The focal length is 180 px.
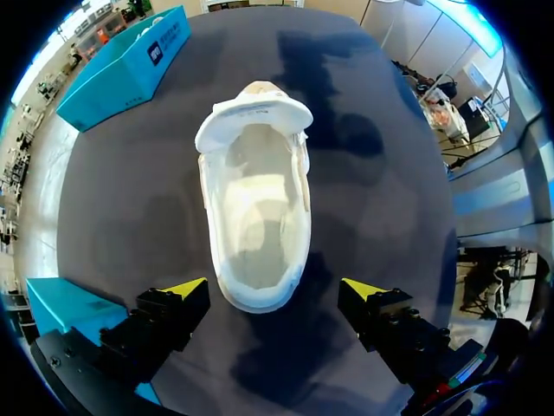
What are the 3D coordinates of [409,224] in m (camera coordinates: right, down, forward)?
(0.220, 0.021, 0.241)

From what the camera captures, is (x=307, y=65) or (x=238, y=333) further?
(x=307, y=65)

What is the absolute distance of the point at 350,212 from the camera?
0.790 feet

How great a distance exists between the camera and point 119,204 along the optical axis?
0.755 ft

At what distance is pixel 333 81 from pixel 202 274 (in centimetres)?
41.3

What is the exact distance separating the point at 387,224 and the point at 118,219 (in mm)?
437

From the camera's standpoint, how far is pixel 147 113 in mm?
264

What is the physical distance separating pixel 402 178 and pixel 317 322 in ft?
0.874

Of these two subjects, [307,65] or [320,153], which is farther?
[307,65]

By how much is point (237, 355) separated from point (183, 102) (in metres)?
0.434

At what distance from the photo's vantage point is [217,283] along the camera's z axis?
218 mm

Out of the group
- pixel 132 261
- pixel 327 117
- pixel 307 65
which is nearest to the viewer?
pixel 132 261

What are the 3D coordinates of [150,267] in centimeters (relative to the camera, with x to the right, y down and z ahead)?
(-18.6, 8.2, 21.6)

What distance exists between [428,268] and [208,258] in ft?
1.191

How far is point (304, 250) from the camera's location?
146mm

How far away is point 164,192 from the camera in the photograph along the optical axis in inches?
9.33

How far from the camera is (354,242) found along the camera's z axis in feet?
0.767

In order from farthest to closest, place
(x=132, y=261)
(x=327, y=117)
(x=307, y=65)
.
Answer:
1. (x=307, y=65)
2. (x=327, y=117)
3. (x=132, y=261)

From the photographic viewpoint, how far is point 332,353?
7.98 inches

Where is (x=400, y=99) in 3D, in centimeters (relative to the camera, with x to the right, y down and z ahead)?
(29.4, -26.7, 29.4)

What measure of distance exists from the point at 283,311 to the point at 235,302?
0.416 feet

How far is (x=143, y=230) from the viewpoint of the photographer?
0.739 ft

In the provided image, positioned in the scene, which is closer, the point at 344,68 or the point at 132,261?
the point at 132,261
